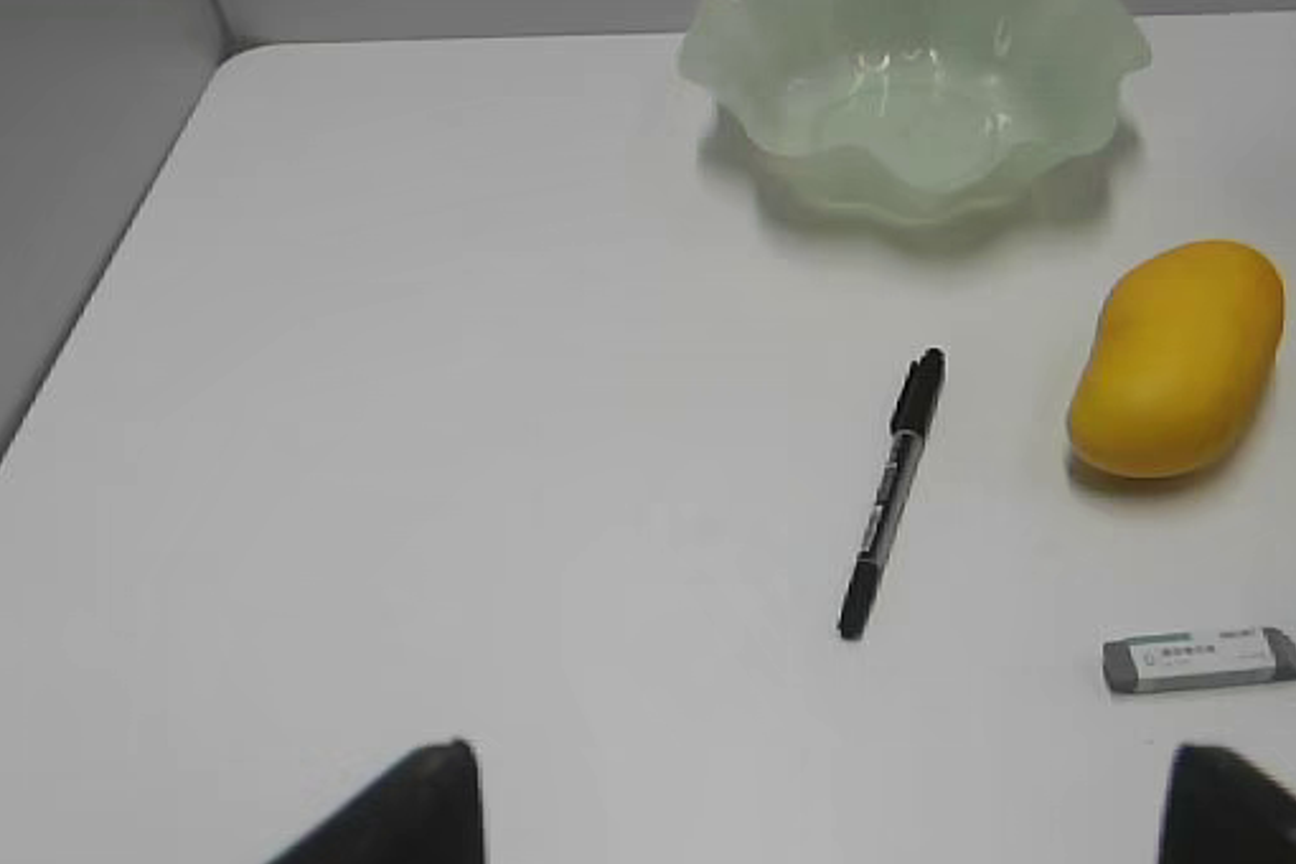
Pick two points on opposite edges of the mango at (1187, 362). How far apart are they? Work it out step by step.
Actual span: about 6.3 cm
Edges: (1095, 332), (1264, 388)
Apparent span = sqrt((1264 - 1095)^2 + (388 - 332)^2) = 178 px
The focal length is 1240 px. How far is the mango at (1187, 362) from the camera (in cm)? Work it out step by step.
Depth = focal length * actual span / apparent span = 1240 * 6.3 / 178 = 43.9 cm
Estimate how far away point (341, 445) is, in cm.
48.9
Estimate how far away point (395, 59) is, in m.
0.696
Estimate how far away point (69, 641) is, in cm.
42.1
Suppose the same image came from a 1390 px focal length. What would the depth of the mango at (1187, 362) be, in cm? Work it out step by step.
Depth = focal length * actual span / apparent span = 1390 * 6.3 / 178 = 49.2 cm
